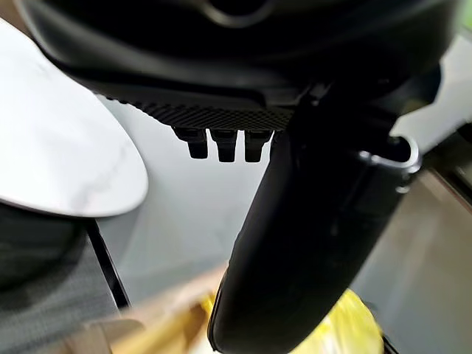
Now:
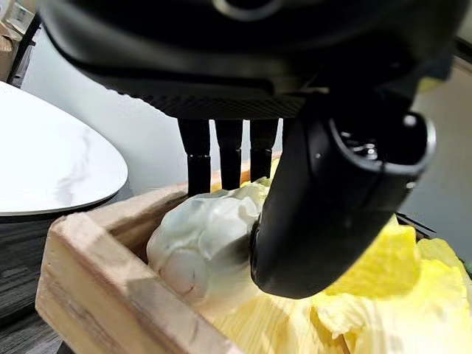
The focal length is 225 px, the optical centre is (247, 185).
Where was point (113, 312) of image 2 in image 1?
out of view
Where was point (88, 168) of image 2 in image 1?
[112, 180]
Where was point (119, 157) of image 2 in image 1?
[143, 175]
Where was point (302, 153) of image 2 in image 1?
on the gripper
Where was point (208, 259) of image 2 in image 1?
out of view
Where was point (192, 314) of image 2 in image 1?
out of view
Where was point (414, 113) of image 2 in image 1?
on the gripper
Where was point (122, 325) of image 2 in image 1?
out of view
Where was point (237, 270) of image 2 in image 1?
out of view
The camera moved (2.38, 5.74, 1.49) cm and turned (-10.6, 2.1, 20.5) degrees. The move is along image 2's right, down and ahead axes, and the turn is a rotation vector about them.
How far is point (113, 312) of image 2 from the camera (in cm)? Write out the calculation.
In image 1: out of view, so can't triangulate
Estimated depth ≈ 10.0 cm
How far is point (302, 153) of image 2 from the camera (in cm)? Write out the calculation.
In image 1: it moves with the camera, so can't triangulate
Estimated depth ≈ 5.4 cm
